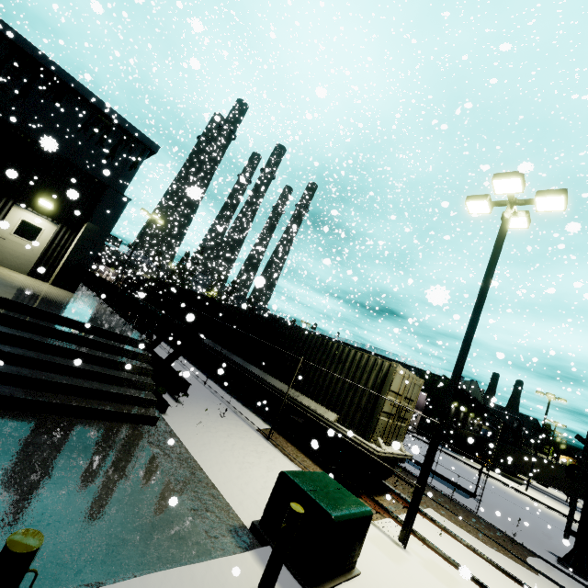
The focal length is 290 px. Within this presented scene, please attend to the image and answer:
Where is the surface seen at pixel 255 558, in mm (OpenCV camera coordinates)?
(-586, 4057, 4516)

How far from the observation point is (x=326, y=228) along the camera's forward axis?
9070 millimetres

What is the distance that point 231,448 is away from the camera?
8.46m

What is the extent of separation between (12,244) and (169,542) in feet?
43.8

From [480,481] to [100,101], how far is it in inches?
1754

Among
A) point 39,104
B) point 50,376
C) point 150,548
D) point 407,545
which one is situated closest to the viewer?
point 150,548

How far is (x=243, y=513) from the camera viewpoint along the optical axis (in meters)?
5.77

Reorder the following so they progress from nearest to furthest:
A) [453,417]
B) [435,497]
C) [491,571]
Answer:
[491,571] < [435,497] < [453,417]

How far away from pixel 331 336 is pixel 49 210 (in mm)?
45474

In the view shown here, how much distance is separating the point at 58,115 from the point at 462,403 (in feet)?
184

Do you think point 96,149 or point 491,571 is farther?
point 96,149

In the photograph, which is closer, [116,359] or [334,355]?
[116,359]

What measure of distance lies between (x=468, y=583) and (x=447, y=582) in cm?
79

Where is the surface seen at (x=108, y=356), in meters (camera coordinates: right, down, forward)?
(-5.12, 1.71, 8.12)

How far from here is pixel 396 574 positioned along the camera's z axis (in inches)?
225

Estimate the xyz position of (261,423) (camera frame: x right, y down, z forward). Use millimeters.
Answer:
(-1309, 5180, 11797)

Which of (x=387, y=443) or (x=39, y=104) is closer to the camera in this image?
(x=387, y=443)

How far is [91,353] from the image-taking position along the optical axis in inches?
302

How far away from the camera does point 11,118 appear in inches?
405

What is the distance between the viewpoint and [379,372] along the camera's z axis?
9992 mm

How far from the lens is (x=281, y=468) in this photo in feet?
28.5

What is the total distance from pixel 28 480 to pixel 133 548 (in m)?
1.82

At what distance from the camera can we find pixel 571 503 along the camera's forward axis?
11281 mm
